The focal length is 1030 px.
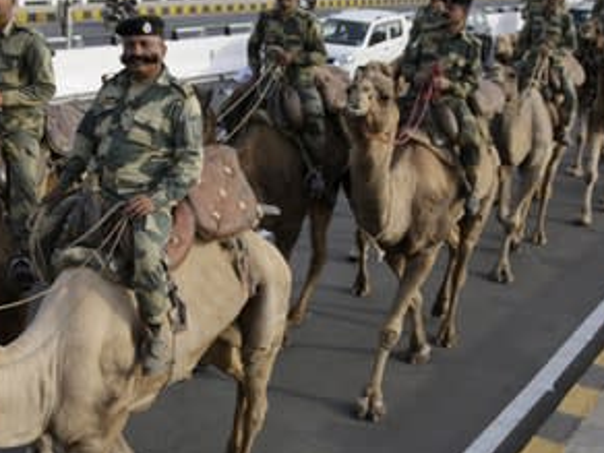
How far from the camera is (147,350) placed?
5.01m

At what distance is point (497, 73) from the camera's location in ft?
38.3

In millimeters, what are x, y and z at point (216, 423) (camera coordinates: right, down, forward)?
(-640, 1470, 7591)

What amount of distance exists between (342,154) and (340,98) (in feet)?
1.98

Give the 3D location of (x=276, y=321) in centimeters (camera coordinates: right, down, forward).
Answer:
(-16, 58, 621)

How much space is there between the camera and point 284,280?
6.21 m

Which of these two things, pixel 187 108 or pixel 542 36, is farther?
pixel 542 36

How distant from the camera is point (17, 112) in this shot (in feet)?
22.0

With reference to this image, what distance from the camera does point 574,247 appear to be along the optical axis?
1322cm

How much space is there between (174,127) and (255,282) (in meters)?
1.18

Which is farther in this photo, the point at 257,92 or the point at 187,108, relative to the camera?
the point at 257,92

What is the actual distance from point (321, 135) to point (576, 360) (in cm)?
302

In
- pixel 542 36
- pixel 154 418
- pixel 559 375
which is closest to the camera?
pixel 154 418

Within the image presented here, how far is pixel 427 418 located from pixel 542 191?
6.43 meters

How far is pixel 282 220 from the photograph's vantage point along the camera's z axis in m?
9.26

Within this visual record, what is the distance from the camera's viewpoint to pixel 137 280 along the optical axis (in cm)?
498

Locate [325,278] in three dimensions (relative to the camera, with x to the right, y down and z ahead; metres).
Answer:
(0.25, 0.57, 11.28)

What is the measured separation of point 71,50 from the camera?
69.6ft

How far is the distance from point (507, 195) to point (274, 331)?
5.80m

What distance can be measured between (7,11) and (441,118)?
3897 mm

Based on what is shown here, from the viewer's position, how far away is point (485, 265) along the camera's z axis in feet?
39.9

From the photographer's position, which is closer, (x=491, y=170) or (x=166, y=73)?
(x=166, y=73)

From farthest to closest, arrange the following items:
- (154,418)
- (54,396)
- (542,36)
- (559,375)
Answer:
1. (542,36)
2. (559,375)
3. (154,418)
4. (54,396)
